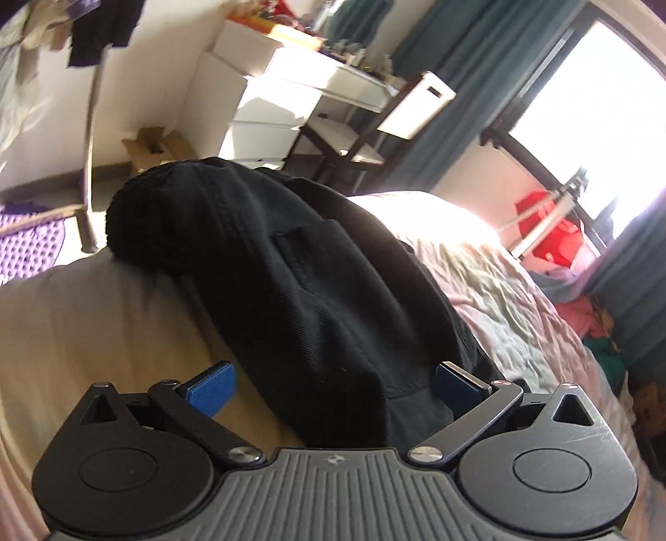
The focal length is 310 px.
the depth at the surface at (420, 33)?
Answer:
1.40 m.
Distance between the surface at (420, 33) and the surface at (498, 78) please
Answer:
0.59 m.
Let me know the depth of the surface at (374, 504).
Answer:
0.05 m.
What's the camera depth reading for the surface at (368, 45)?
Answer:
1.32 m.
Find the depth of the surface at (498, 78).
Answer:
1.26 m.
